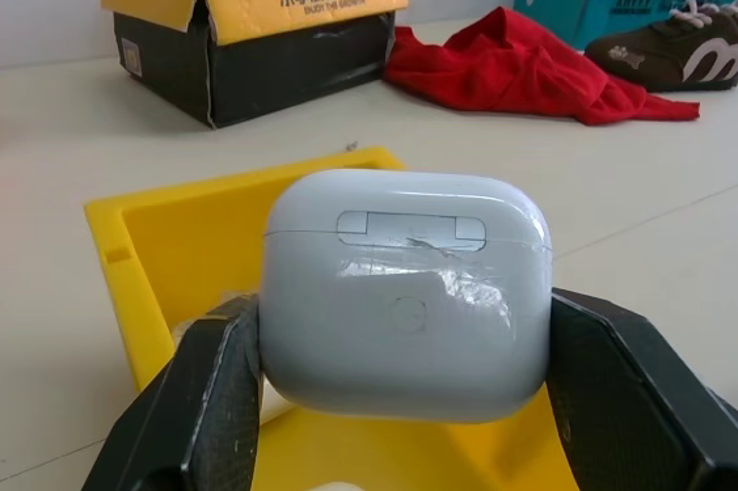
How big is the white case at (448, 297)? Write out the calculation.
Physical size ≈ 5.0 cm
Endpoints: (263, 286), (549, 304)
Size in the image = √((549 − 263)² + (304 − 286)²) = 287 px
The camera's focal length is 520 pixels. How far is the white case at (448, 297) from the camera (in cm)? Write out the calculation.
Distance from the camera = focal length × physical size / size in the image = 520 × 5.0 / 287 = 9.1 cm
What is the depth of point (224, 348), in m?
0.075
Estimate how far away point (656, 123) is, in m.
0.474
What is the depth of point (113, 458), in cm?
6.0
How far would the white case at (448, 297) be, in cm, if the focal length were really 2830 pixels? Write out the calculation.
Distance from the camera = focal length × physical size / size in the image = 2830 × 5.0 / 287 = 49.3 cm
